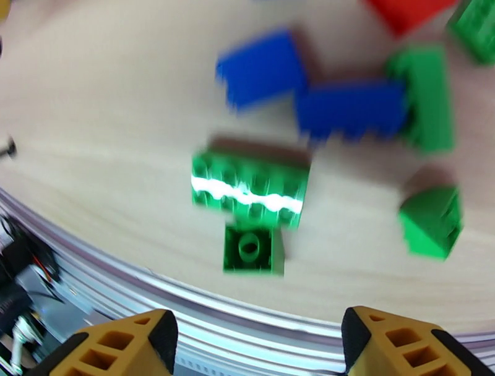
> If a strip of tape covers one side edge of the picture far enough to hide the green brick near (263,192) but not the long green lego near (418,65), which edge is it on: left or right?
left
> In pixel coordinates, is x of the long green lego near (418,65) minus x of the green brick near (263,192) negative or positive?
positive
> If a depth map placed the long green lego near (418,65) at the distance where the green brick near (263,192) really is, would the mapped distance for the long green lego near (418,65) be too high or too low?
too high
